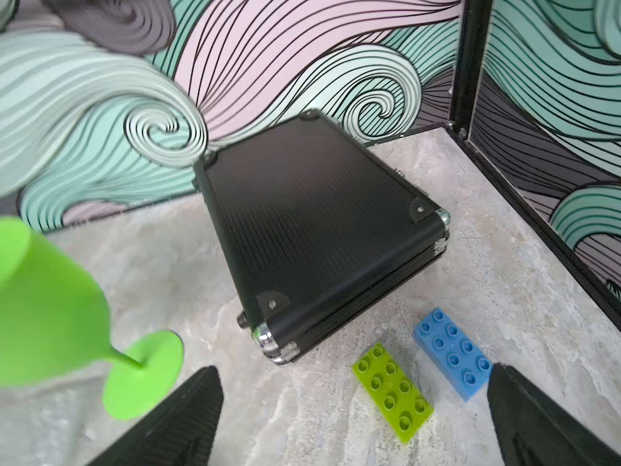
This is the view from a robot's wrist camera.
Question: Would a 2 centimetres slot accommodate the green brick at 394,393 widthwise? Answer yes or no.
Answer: No.

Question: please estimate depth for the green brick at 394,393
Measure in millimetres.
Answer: Approximately 222 millimetres.

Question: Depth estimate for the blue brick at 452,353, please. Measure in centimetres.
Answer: Approximately 23.6 centimetres.

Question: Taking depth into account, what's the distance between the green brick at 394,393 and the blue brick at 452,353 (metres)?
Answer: Approximately 0.058 metres.

